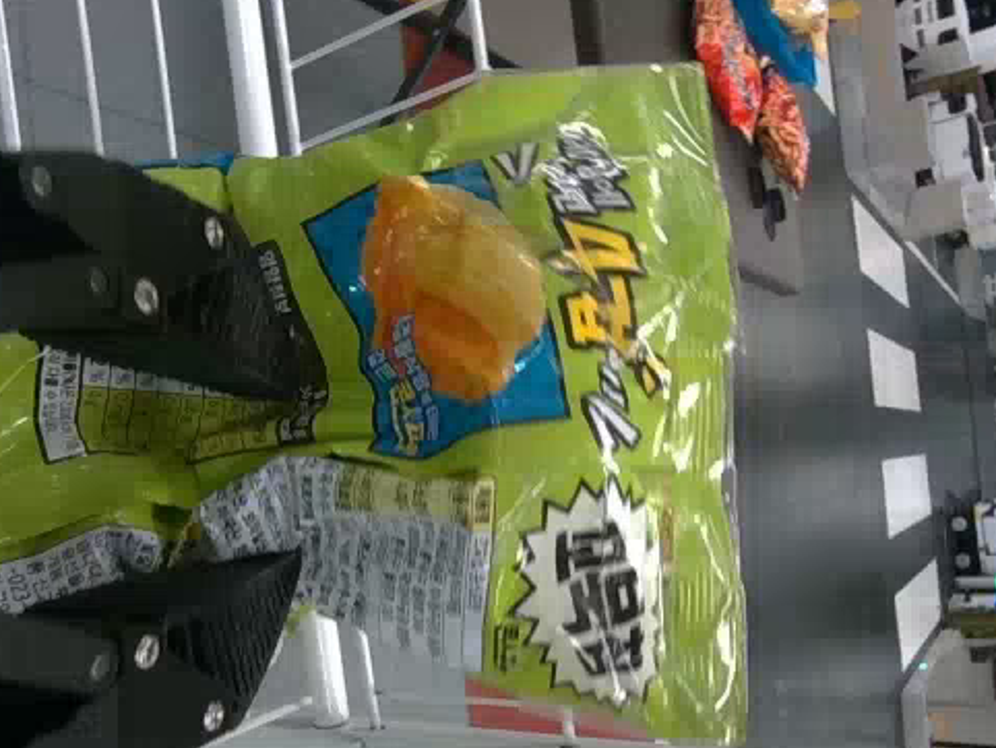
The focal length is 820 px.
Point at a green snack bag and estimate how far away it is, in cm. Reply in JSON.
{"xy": [503, 265], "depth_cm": 15.9}
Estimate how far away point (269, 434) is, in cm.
18.9
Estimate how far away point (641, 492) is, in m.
0.181
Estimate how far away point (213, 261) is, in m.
0.145
